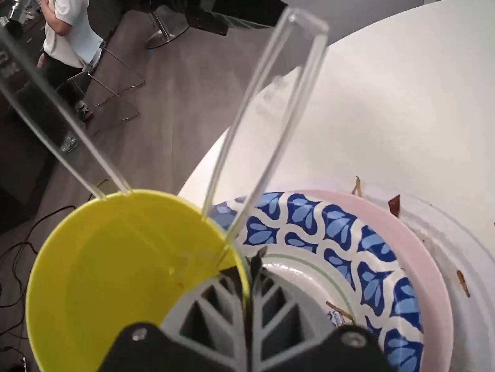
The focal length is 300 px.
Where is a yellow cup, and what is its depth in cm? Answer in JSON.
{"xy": [108, 276], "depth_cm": 15.7}
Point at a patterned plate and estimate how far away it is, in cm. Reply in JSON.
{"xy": [369, 259], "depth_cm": 16.3}
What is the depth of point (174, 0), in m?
0.212
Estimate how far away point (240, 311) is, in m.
0.098
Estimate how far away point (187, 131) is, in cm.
190.2
